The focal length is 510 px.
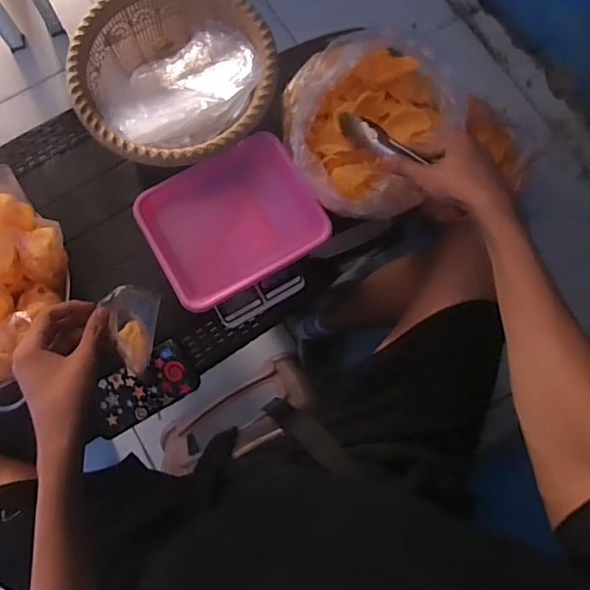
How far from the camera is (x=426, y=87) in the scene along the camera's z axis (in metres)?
0.726

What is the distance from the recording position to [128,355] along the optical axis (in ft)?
2.031

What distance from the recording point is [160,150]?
60.8 cm

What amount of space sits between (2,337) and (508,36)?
56.66 inches

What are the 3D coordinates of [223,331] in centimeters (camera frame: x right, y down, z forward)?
(-10.7, 4.7, 73.2)

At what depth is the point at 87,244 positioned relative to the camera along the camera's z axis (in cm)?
72.4

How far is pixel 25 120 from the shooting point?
3.898 ft

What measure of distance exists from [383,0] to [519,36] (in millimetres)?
368

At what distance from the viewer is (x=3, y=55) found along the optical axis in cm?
117.2

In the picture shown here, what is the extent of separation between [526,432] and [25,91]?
130.7 centimetres

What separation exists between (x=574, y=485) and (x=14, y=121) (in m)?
1.339

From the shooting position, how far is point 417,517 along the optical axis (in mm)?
423

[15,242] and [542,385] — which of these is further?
[15,242]

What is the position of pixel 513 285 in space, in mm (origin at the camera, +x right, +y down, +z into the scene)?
(190, -14, 495)

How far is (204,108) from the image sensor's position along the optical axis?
25.97 inches

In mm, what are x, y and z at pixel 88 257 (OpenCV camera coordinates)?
(-313, -58, 725)

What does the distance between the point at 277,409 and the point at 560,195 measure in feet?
3.288

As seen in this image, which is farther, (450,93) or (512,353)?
(450,93)

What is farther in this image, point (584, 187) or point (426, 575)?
point (584, 187)

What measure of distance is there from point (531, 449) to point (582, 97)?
1.166m

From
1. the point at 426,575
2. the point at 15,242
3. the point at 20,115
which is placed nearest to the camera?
the point at 426,575

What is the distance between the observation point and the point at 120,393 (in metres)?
0.696

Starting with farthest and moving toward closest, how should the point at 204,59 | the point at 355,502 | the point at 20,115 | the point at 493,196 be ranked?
the point at 20,115 > the point at 204,59 > the point at 493,196 > the point at 355,502
